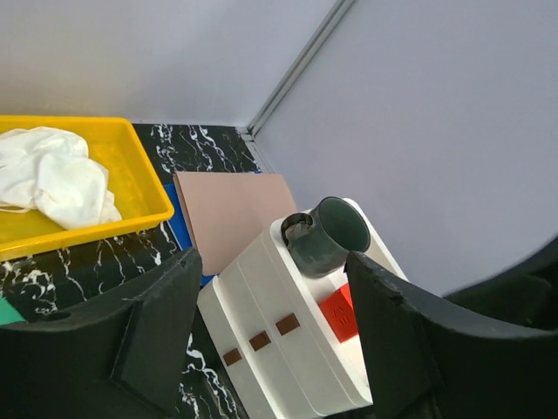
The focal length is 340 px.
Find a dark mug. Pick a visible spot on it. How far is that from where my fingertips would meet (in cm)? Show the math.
Where the fingertips would meet: at (275, 256), depth ≈ 14.9 cm
Dark mug: at (331, 236), depth ≈ 45.6 cm
Ahead = object depth - fingertip depth = 45.6 - 14.9 = 30.7 cm
Right of the fingertips ≈ 7.1 cm
Down from the fingertips ≈ 1.2 cm
Distance = √(ahead² + right² + down²) = √(30.7² + 7.1² + 1.2²) = 31.5 cm
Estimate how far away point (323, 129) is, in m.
0.914
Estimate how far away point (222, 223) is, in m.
0.742
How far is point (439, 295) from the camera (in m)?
0.781
